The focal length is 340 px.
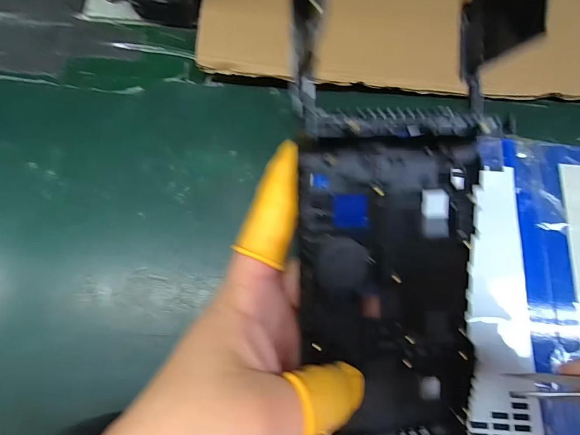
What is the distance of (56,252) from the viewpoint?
205mm

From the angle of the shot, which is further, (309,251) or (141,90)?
(141,90)

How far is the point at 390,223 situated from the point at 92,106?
214 mm

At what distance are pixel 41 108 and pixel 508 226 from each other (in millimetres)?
310

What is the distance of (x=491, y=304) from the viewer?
19.2 centimetres

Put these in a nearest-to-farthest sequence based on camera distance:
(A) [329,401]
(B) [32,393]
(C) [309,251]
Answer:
(A) [329,401] → (C) [309,251] → (B) [32,393]

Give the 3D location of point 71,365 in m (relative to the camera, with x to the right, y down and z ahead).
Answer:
(-0.119, 0.081, 0.188)

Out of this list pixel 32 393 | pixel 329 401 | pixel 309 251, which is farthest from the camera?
pixel 32 393

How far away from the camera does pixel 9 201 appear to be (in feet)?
0.697

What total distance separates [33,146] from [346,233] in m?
0.216

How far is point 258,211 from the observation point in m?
0.131

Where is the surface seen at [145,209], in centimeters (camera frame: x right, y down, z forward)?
(-9.0, -0.5, 21.3)

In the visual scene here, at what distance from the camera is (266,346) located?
12.0 centimetres

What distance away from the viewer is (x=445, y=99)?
0.770 ft

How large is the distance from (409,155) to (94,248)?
186 millimetres

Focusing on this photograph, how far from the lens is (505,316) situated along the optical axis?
0.617ft

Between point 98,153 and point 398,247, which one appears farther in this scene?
point 98,153

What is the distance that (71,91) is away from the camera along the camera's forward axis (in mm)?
236

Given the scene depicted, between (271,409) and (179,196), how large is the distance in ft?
0.485

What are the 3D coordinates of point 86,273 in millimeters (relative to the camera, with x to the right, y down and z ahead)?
(-119, 33, 202)

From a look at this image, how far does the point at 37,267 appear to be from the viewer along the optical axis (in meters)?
0.202

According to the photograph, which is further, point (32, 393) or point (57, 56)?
point (57, 56)

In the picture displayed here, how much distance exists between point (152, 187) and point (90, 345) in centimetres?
9.6
